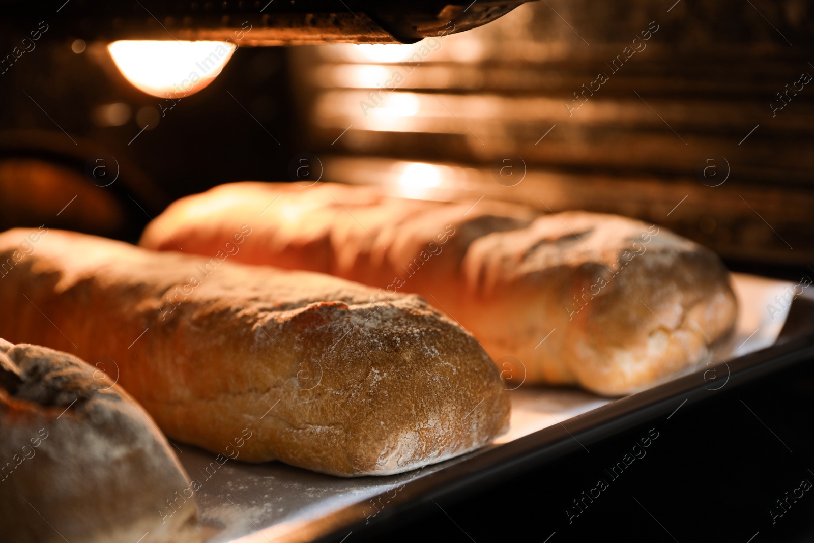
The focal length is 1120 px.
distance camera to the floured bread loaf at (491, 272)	50.2 cm
